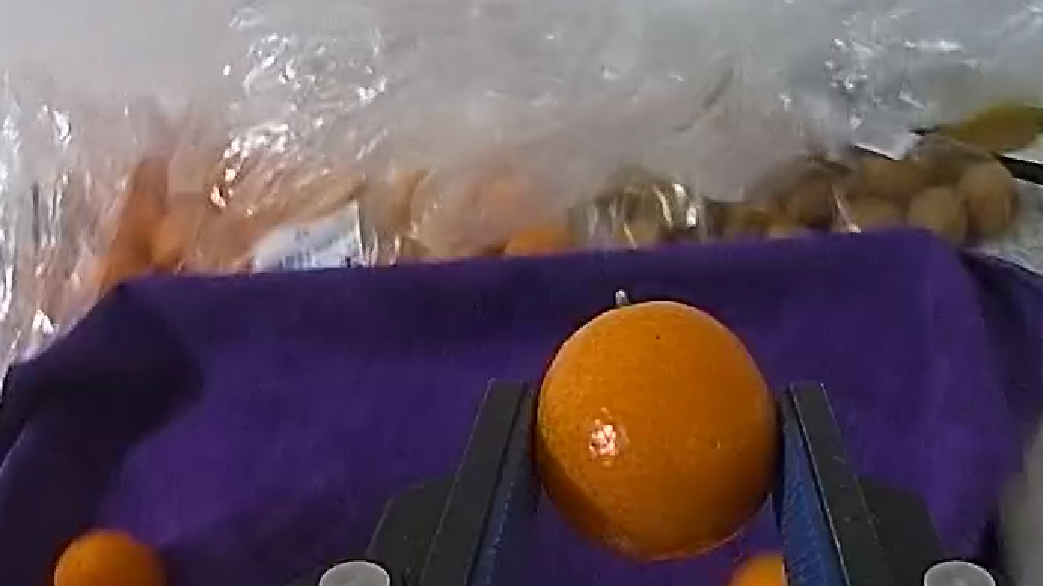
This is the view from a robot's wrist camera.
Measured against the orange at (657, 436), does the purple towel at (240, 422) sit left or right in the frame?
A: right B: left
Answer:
B
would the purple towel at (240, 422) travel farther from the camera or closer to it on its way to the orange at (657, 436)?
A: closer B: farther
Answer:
A
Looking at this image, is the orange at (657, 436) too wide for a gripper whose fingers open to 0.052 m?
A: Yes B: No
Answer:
B
